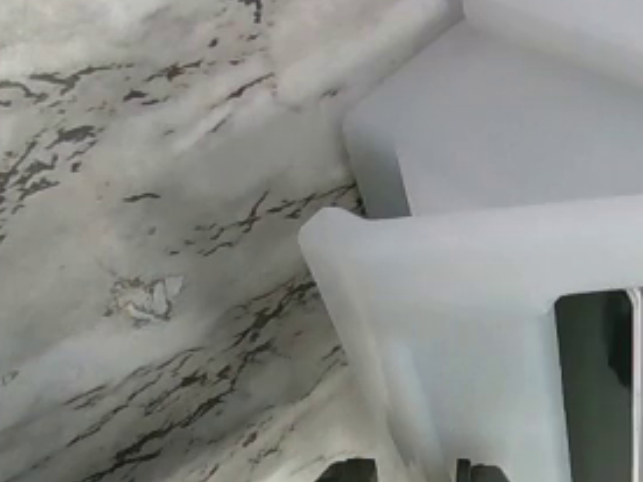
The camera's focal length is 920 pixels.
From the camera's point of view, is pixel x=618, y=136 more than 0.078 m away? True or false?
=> true
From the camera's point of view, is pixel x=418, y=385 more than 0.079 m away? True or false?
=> true
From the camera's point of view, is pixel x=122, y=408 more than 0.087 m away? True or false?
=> true
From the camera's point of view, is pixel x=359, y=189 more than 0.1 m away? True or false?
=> true
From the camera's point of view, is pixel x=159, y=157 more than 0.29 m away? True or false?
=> false
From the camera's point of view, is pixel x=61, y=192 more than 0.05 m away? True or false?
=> true
